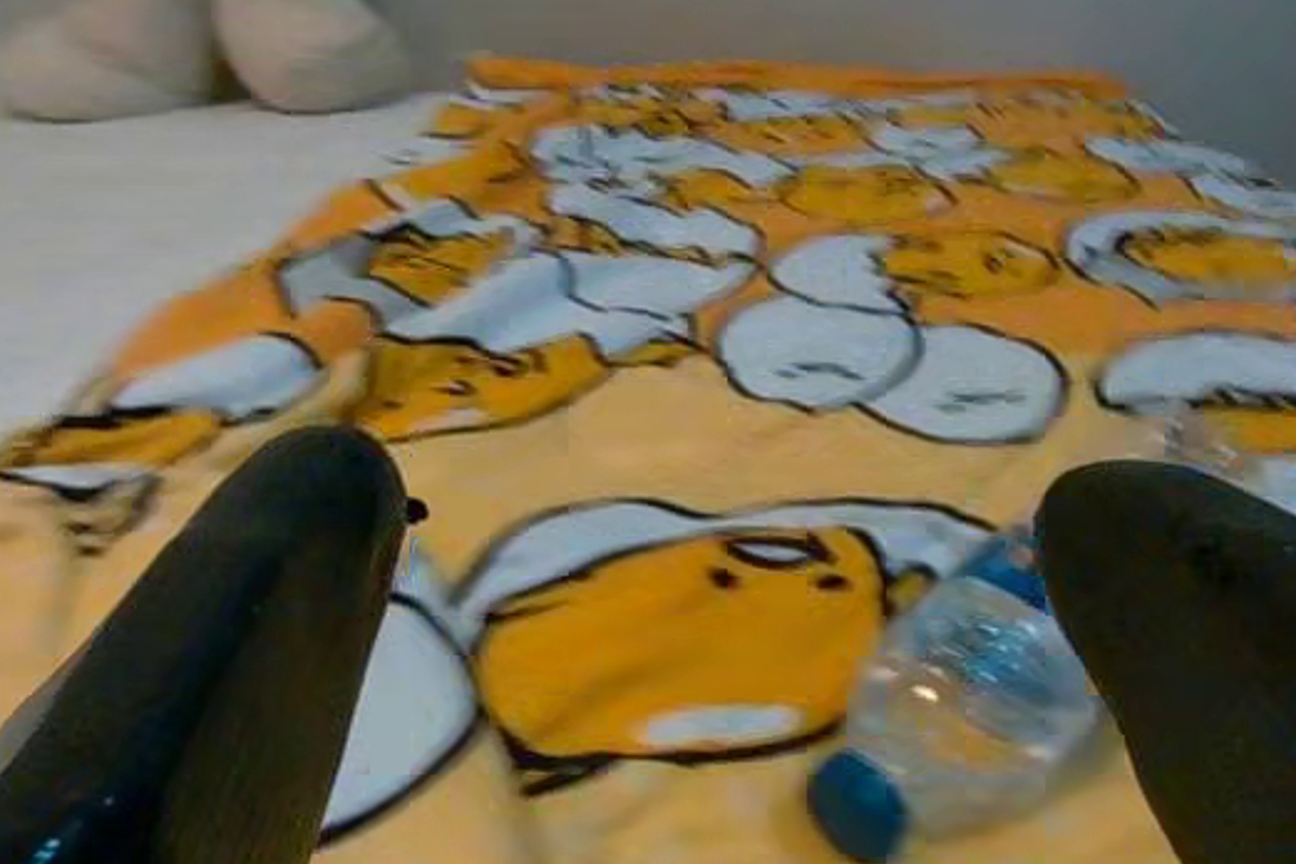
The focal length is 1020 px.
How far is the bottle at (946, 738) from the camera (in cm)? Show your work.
Real span ≈ 6.5 cm
Endpoints: (897, 615), (981, 822)
Span in the image = √((981 − 897)² + (822 − 615)²) = 223 px
Distance = focal length × real span / span in the image = 1020 × 6.5 / 223 = 29.7 cm
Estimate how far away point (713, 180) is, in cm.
87.5
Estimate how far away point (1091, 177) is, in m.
0.860
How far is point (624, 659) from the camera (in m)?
0.336
